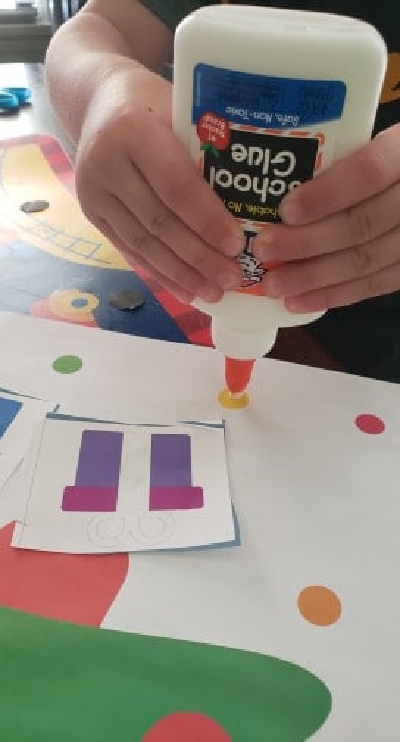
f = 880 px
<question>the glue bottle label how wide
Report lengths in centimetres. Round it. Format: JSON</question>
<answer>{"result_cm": 5}</answer>
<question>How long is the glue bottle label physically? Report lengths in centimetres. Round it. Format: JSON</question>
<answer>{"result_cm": 8}</answer>
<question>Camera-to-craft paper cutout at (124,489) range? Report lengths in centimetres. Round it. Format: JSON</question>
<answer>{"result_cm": 39}</answer>
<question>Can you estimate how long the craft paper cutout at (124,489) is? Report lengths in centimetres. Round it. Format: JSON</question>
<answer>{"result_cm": 9}</answer>
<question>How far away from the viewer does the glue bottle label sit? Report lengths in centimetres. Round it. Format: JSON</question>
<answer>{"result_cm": 32}</answer>
